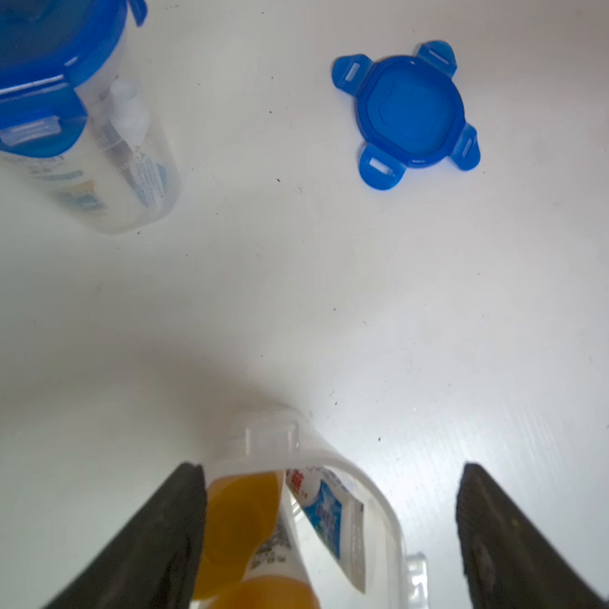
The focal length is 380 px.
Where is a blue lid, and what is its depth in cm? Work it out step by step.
Location: (409, 108)
Edge pixels: (392, 56), (419, 167)
Span in the image = sqrt((419 - 392)**2 + (167 - 56)**2) = 114 px
Real span ~ 8.6 cm
Depth = focal length * real span / span in the image = 380 * 8.6 / 114 = 28.7 cm
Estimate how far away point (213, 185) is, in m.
0.253
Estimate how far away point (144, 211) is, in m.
0.221
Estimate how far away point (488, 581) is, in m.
0.078
